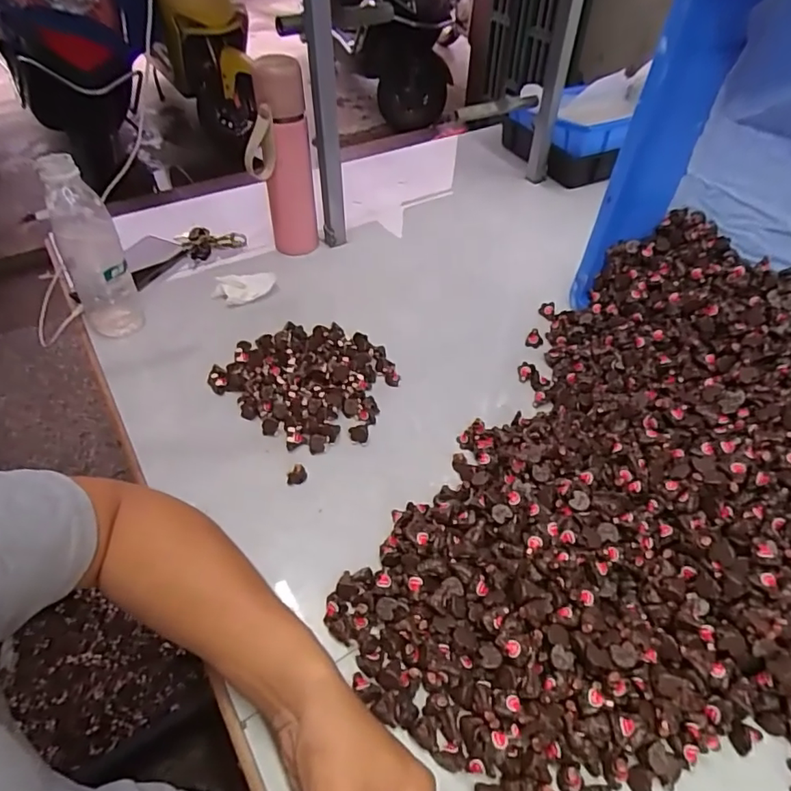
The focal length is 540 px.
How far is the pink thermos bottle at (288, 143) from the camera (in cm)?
77.0
